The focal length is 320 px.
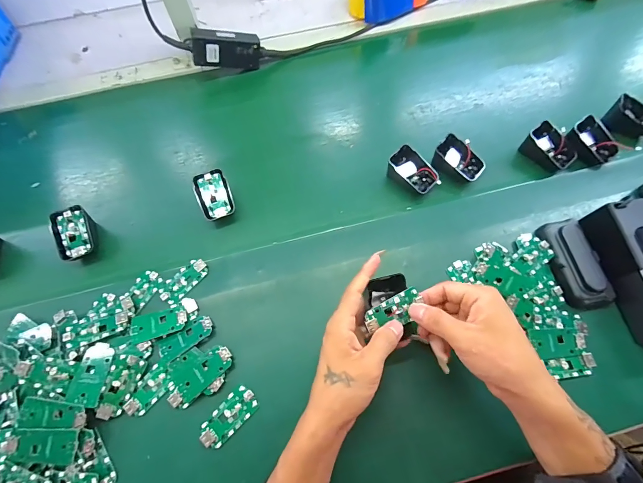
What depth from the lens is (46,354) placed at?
0.36 m

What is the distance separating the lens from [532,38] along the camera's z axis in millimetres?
693

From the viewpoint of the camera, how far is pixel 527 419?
0.900ft

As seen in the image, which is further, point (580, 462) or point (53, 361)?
point (53, 361)

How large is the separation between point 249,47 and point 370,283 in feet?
1.62

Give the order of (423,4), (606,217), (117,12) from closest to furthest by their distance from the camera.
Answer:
(606,217)
(423,4)
(117,12)

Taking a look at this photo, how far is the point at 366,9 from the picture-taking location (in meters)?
0.64

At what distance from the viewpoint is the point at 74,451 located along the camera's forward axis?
322 millimetres

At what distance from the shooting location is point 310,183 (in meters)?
0.78

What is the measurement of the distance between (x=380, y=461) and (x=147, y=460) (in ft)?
0.77

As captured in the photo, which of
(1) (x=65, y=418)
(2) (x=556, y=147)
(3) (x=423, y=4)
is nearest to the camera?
(1) (x=65, y=418)

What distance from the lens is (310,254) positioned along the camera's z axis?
43.5cm

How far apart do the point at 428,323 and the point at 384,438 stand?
0.13 meters

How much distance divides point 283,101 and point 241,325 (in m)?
0.53

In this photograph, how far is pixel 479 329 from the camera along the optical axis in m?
0.29

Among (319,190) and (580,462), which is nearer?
(580,462)

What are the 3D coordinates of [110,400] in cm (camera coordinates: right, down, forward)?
(-22.5, 16.9, 34.5)

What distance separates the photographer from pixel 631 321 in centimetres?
36.5

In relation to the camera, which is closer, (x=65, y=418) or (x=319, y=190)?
(x=65, y=418)

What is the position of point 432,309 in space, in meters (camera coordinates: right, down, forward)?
(0.107, 0.065, 0.312)

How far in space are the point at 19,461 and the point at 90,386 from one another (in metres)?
0.09

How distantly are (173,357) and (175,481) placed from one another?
11.8cm

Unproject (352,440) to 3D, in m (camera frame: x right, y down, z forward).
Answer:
(0.031, 0.196, 0.319)
